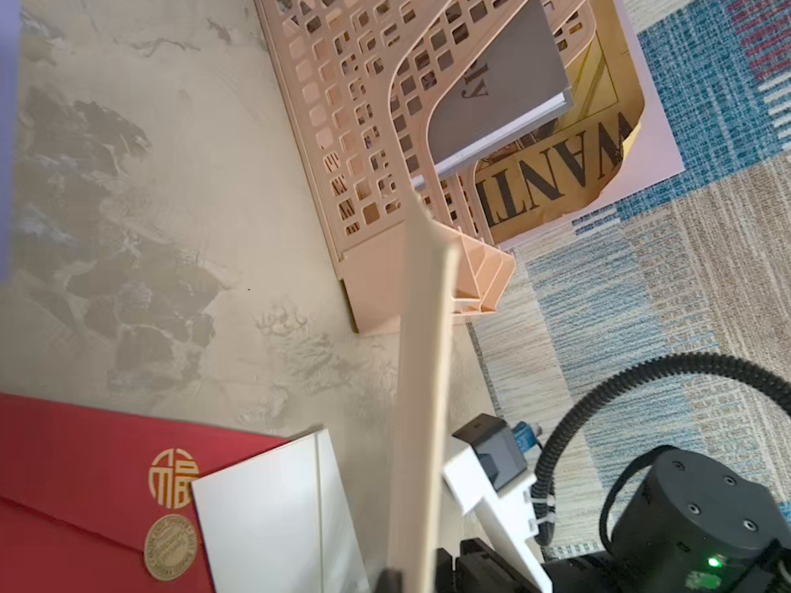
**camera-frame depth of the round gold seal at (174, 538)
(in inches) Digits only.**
7.7

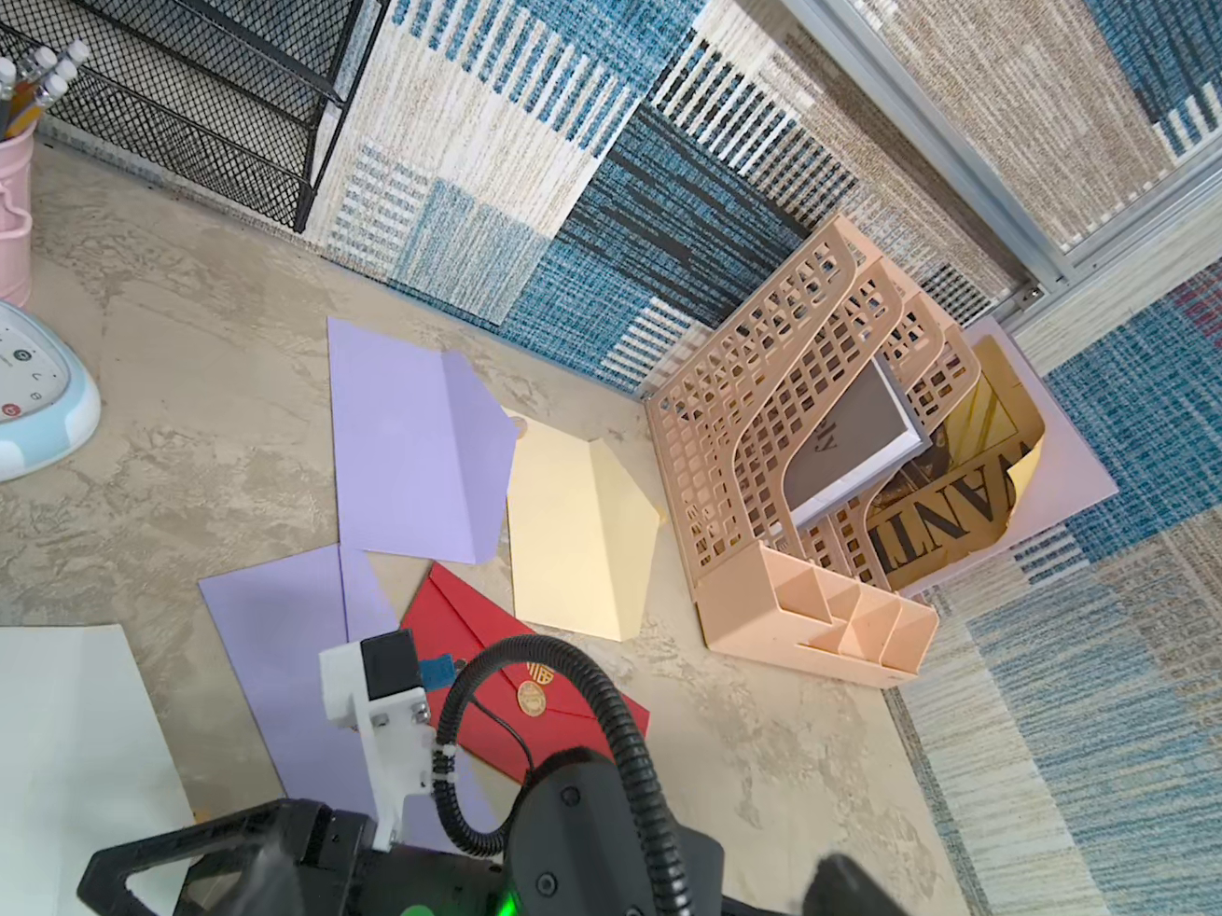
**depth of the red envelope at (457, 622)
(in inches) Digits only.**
18.1

